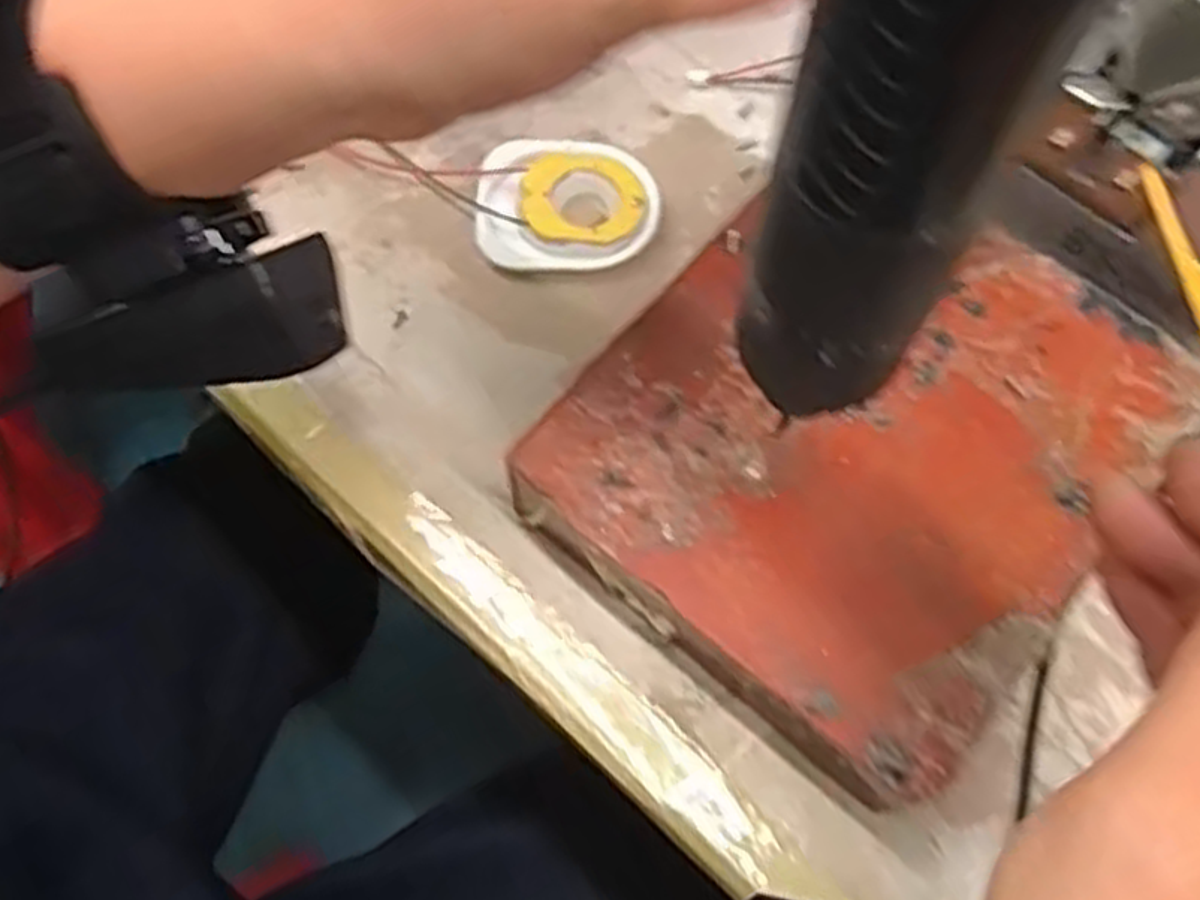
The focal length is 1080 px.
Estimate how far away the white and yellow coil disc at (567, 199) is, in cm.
34.9
